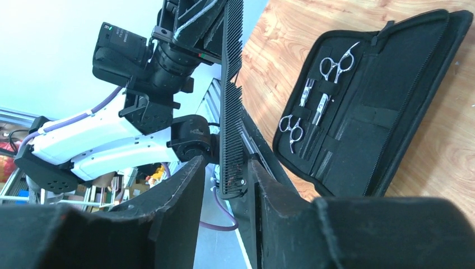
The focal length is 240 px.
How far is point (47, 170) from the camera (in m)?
0.41
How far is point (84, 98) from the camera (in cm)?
65.2
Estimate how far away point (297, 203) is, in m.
0.08
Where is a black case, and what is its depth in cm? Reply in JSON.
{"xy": [383, 92], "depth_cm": 26.7}
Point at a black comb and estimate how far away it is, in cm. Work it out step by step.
Position in the image: (231, 152)
Edges: (221, 99), (241, 99)
Size in the image = 241 - 221 = 20 px
True size ≈ 1.4 cm
Distance from the camera = focal length · true size / size in the image = 240 · 1.4 / 20 = 16.8 cm
